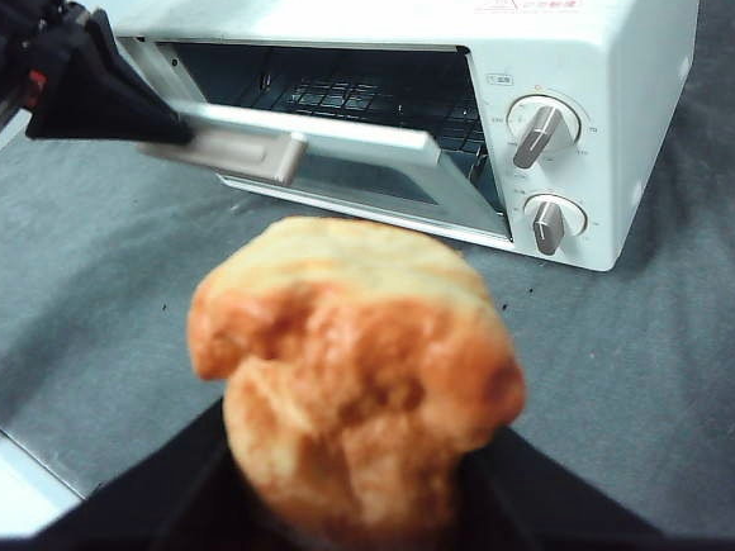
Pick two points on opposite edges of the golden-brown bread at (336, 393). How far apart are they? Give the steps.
True size ≈ 4.5 cm
Edges: (230, 446), (497, 315)
Apparent size = √((497 - 230)² + (446 - 315)²) = 297 px
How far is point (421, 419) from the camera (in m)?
0.08
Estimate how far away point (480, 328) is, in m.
0.08
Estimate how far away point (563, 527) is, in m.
0.07
